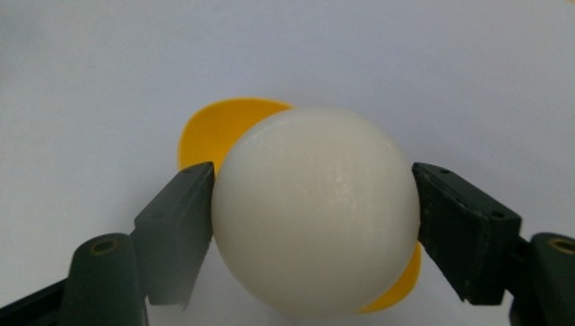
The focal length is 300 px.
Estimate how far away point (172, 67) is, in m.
0.238
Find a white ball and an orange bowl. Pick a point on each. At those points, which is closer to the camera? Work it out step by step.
White ball: at (315, 218), depth ≈ 7.4 cm
Orange bowl: at (219, 128), depth ≈ 16.0 cm
Compare the depths: 7.4 < 16.0
Closer: white ball
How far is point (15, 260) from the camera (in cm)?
19.7
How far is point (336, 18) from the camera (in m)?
0.236
